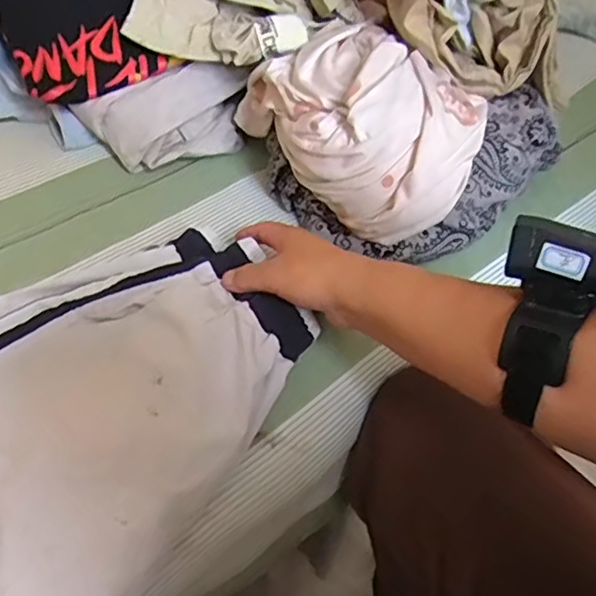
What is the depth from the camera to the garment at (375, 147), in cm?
53.3
